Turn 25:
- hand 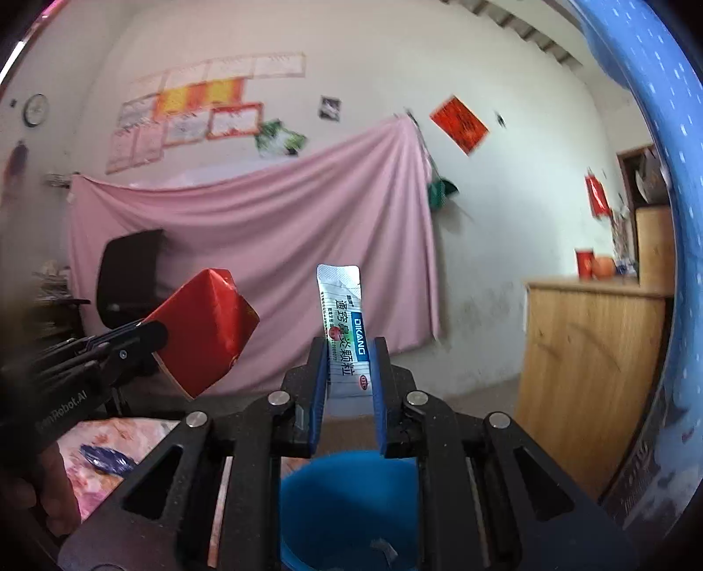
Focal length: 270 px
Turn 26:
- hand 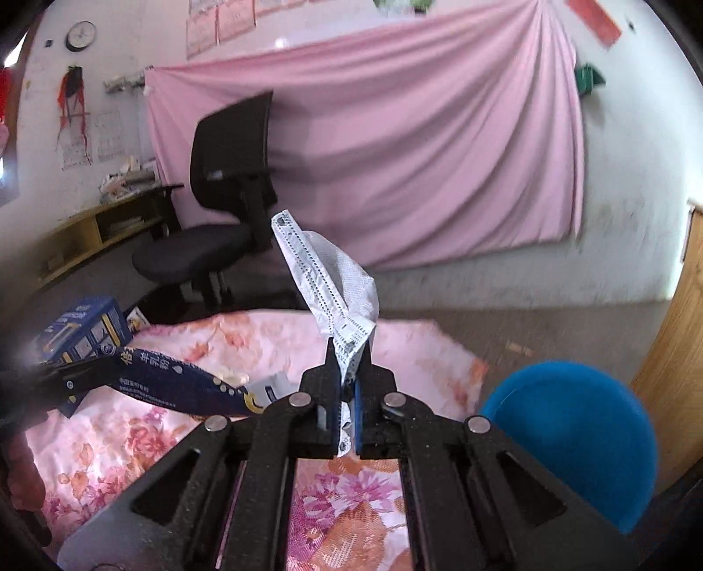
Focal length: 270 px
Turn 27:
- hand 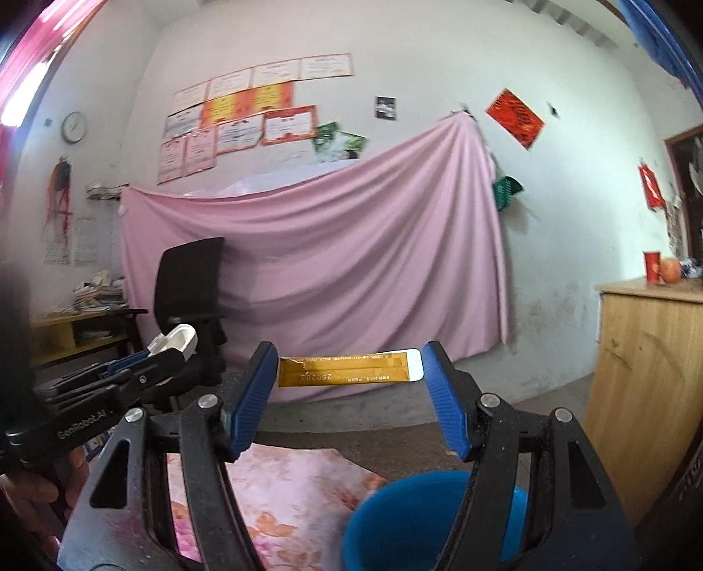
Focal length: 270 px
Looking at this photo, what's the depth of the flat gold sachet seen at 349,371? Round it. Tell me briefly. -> 11 cm from the camera.
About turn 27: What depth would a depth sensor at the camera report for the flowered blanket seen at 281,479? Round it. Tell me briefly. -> 32 cm from the camera.
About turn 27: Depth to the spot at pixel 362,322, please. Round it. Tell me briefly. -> 112 cm or so.
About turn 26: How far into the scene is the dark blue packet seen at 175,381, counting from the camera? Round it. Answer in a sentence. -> The dark blue packet seen at 175,381 sits about 14 cm away.
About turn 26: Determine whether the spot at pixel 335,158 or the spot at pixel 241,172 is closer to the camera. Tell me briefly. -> The spot at pixel 241,172, by the look of it.
